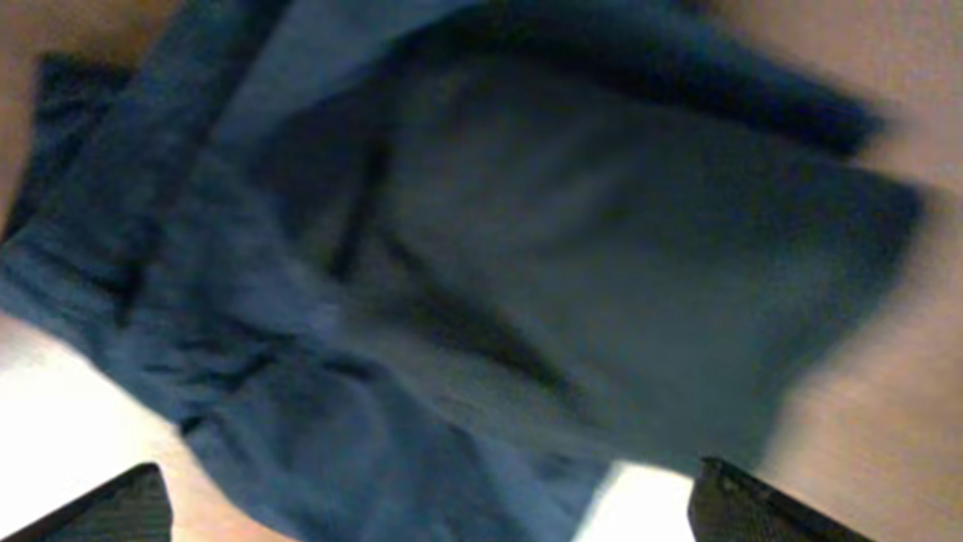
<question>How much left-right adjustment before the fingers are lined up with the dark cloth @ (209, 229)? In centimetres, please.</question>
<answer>9.5 centimetres to the left, roughly.</answer>
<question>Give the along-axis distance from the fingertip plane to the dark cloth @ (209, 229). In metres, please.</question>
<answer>0.147 metres more.</answer>
